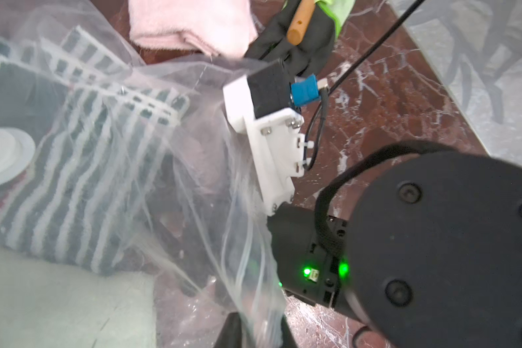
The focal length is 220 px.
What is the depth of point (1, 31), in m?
0.224
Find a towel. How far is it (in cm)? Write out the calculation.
Position in the image: (209, 26)
Edge pixels: (130, 28), (255, 28)
Apparent span = 255 − 130 = 125 px
Physical span ≈ 15.8 cm
Depth = focal length × physical span / apparent span = 220 × 15.8 / 125 = 27.8 cm
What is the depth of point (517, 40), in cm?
37.4
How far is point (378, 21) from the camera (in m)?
0.398
